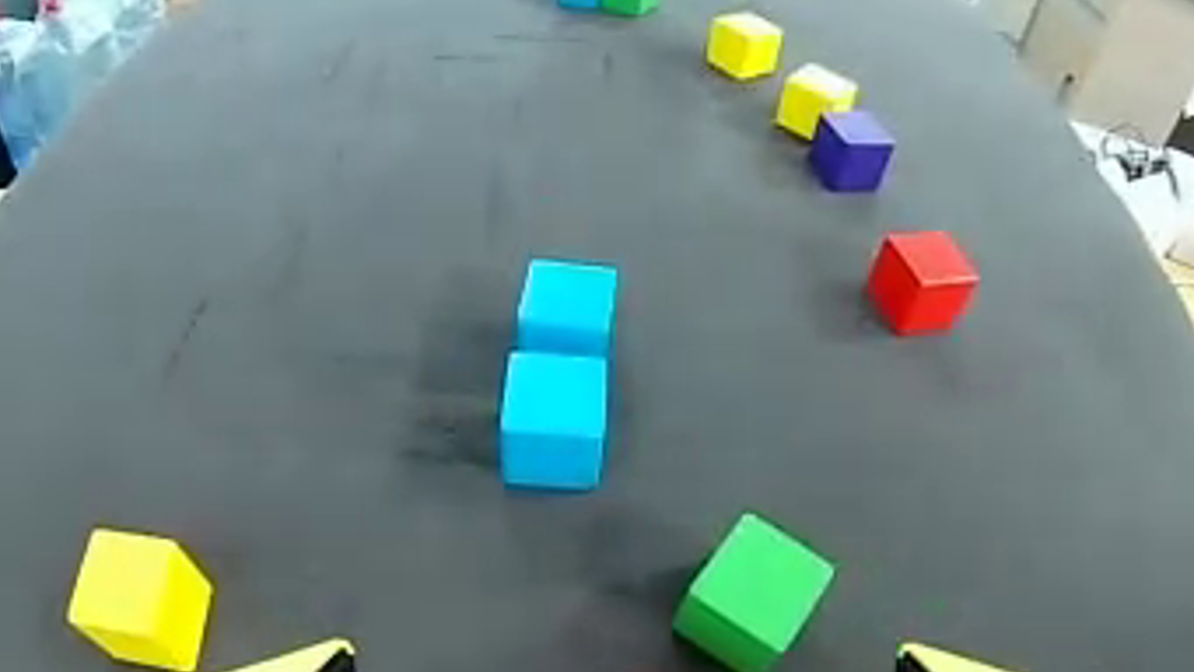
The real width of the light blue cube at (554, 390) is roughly 2.9 cm.
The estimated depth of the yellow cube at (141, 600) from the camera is 16.0 cm.
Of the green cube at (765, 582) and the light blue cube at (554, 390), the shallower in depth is the green cube.
